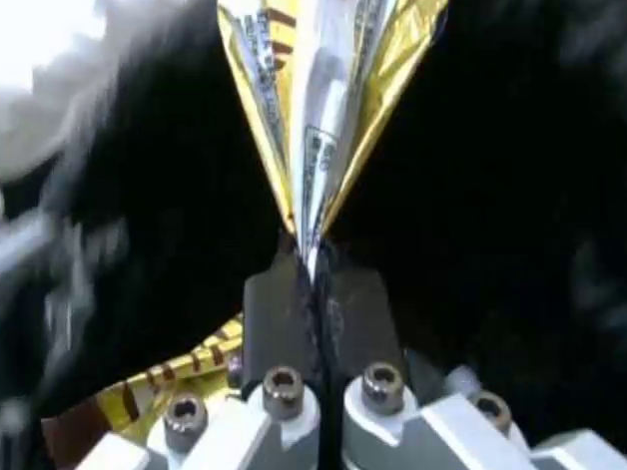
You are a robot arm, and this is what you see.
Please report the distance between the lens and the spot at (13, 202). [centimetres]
52.2 centimetres.
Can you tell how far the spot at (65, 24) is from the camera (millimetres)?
506 millimetres.
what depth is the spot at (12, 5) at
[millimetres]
467 millimetres.
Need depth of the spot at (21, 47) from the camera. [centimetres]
47.5 centimetres.
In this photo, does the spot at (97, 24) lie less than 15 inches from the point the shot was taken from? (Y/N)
N.
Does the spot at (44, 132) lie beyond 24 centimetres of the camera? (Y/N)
Y.
